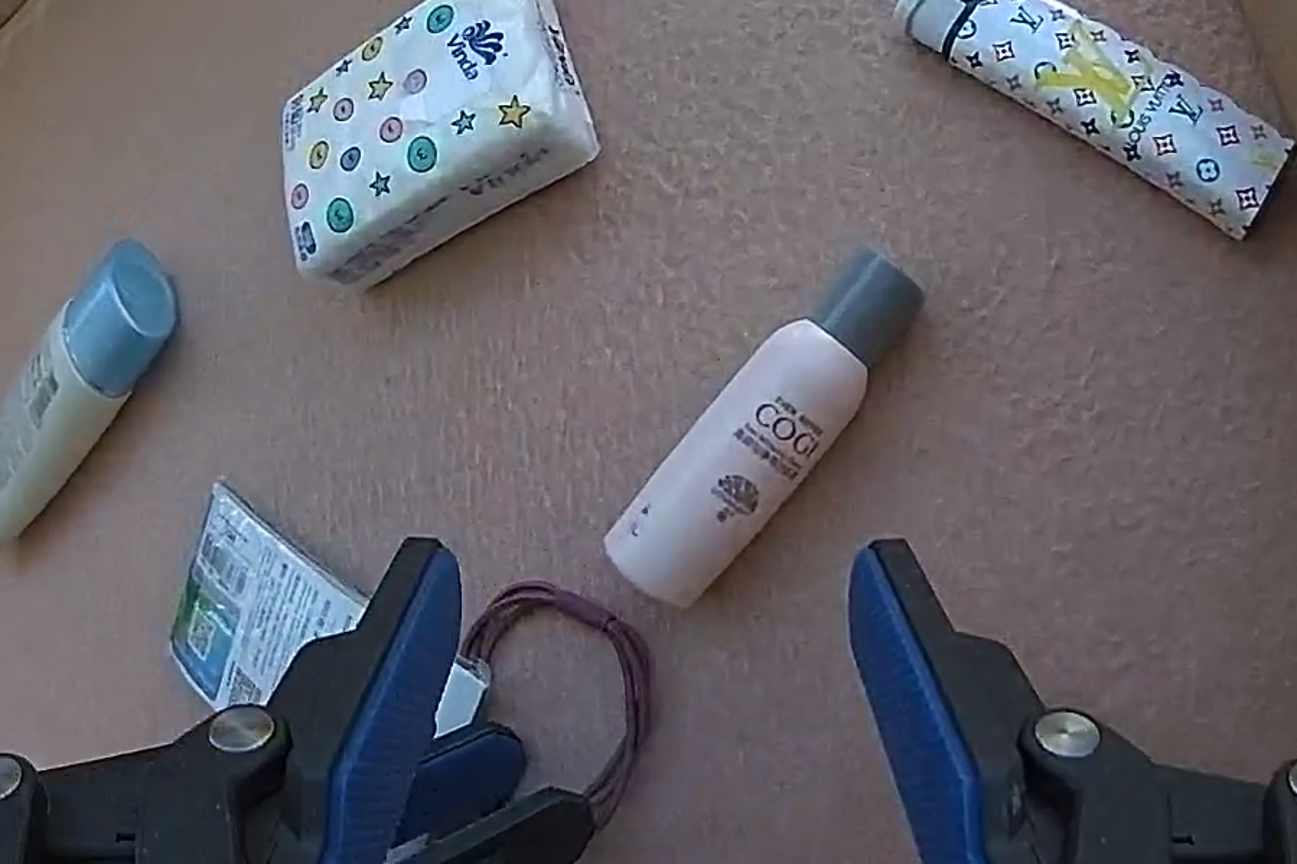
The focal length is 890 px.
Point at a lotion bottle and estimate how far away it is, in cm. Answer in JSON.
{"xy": [771, 424], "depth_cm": 14.5}
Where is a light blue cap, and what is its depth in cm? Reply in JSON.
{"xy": [121, 313], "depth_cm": 22.3}
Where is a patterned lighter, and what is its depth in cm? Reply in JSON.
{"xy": [1019, 41], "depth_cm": 14.8}
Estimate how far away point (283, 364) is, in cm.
21.9
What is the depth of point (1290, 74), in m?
0.12
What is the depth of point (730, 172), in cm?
17.9
